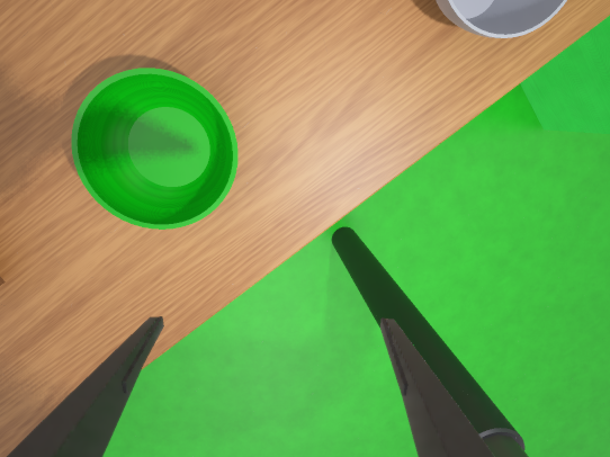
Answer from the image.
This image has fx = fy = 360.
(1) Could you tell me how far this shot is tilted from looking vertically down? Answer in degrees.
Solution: about 20°
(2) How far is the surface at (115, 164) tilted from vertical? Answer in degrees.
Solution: about 41°
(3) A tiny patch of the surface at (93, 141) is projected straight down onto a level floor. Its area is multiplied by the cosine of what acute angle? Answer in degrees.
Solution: about 65°
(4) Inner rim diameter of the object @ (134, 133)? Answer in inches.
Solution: about 4.8 in
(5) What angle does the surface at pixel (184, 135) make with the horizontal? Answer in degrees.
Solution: about 0°
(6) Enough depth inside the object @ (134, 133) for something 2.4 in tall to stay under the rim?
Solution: nope
